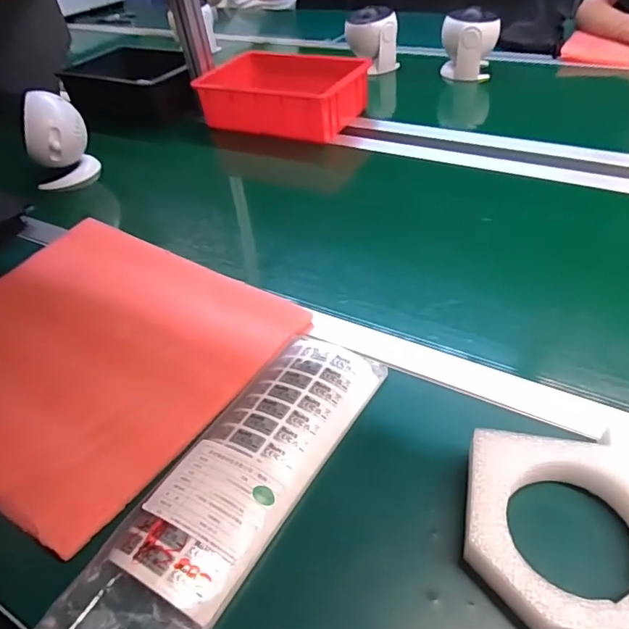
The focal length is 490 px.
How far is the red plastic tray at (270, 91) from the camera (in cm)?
94.5
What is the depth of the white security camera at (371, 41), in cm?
111.1
